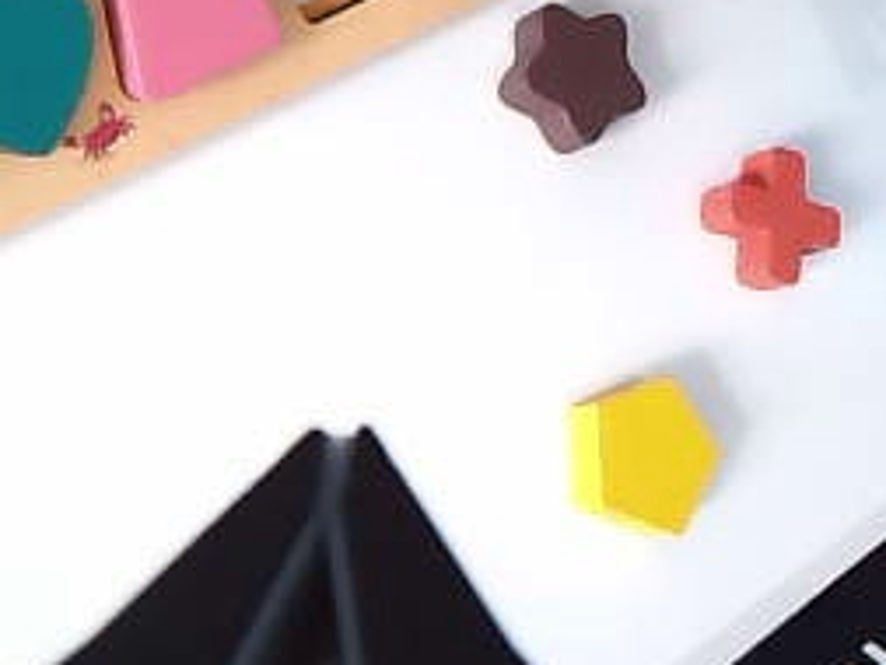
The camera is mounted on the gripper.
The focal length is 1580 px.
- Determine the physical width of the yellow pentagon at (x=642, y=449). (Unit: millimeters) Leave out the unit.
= 34
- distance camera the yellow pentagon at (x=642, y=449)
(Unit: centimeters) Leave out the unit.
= 33.1
